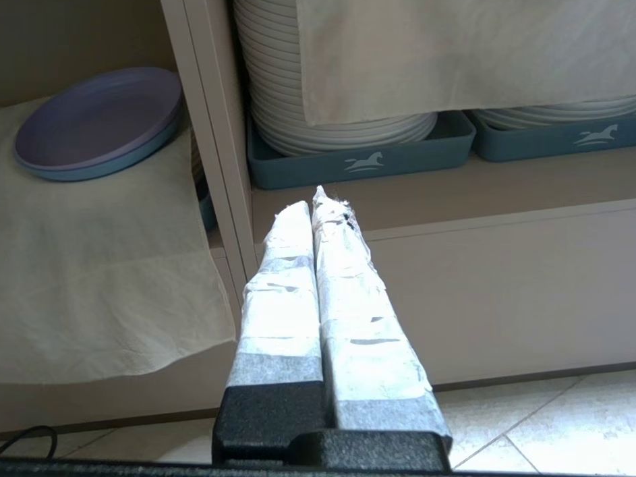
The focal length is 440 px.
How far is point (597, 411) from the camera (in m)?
0.639
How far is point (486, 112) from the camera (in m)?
0.476
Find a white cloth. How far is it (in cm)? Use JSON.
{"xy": [26, 280], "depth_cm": 44.8}
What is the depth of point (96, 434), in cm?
72.3
